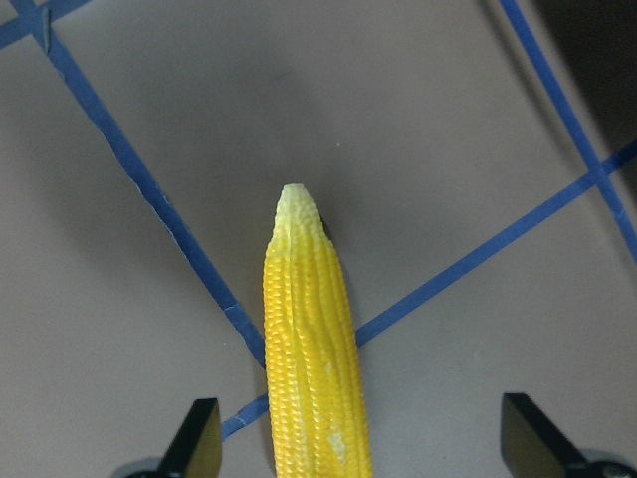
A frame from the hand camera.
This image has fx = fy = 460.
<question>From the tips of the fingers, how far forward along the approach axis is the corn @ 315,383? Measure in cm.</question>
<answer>About 6.3 centimeters, forward only.</answer>
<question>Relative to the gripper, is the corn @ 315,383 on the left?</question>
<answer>Yes.</answer>
